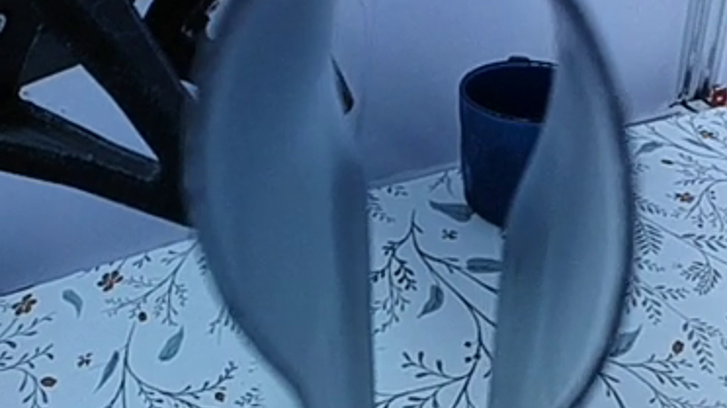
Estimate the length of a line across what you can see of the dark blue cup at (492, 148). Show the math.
True size: about 10.9 cm
Edges: (479, 215), (511, 58)
Size in pixels = sqrt((511 - 479)^2 + (215 - 58)^2) = 160 px
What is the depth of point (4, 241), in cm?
43.3
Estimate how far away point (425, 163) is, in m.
0.547
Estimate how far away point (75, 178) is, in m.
0.131
